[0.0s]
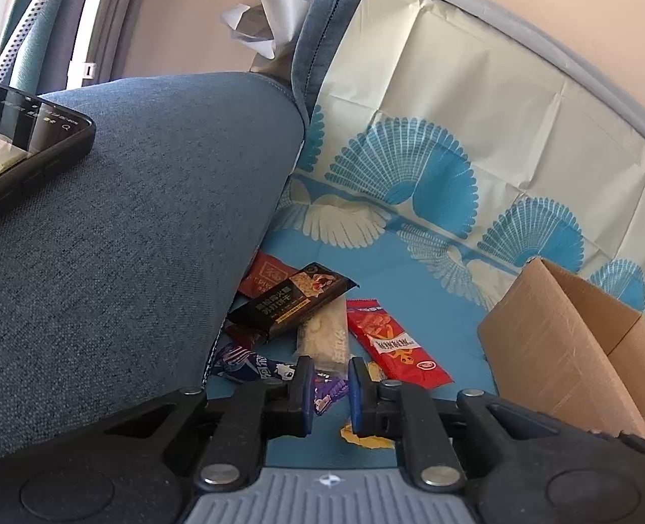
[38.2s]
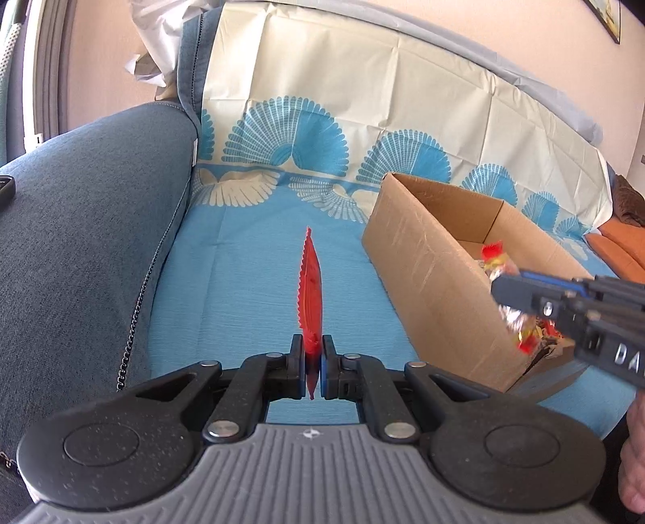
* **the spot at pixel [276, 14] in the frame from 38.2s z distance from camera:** 47 cm
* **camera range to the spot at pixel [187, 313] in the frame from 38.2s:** 30 cm
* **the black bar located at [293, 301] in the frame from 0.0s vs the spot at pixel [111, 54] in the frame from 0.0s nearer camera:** the black bar located at [293, 301] in the frame from 0.0s
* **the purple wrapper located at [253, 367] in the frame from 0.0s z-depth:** 26 cm
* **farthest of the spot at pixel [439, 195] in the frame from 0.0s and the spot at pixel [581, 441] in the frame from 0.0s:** the spot at pixel [439, 195] in the frame from 0.0s
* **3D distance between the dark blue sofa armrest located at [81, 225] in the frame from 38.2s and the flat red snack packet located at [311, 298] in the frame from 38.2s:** 17 cm
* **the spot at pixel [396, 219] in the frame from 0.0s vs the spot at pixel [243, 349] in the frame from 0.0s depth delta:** 30 cm
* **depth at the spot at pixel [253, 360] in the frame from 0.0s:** 27 cm
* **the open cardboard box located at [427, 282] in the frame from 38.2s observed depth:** 32 cm
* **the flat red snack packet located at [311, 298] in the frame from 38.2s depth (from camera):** 12 cm
